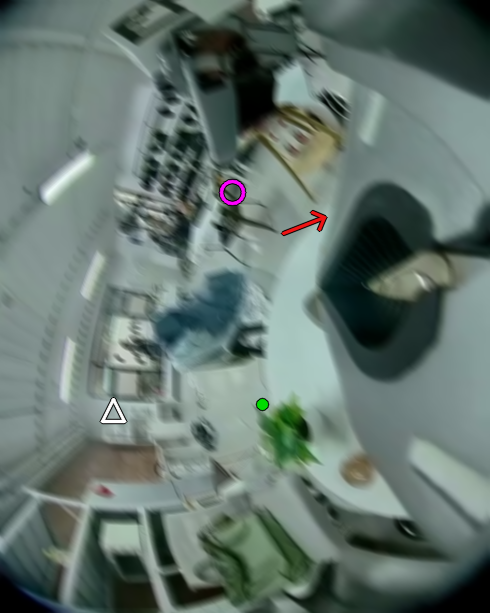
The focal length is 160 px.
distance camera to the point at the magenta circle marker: 2.25 m
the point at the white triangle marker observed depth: 3.02 m
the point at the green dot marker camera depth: 1.26 m
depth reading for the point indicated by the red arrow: 0.26 m
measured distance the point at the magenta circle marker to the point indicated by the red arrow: 2.62 m
